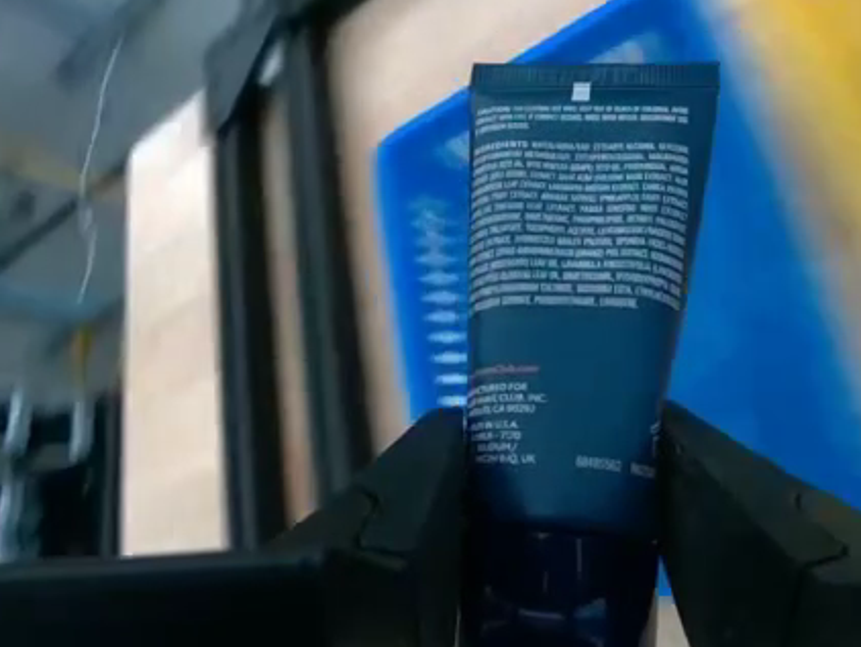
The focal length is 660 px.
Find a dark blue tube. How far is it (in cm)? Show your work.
Pixel: (594, 131)
Opposite edges: (472, 362), (670, 366)
Span in the image = √((670 − 472)² + (366 − 362)²) = 198 px
Physical span ≈ 2.6 cm
Depth = focal length × physical span ÷ span in the image = 660 × 2.6 ÷ 198 = 8.7 cm
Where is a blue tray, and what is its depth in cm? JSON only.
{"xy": [762, 374], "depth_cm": 20.8}
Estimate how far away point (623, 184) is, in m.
0.09
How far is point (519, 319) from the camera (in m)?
0.09
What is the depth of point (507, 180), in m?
0.09
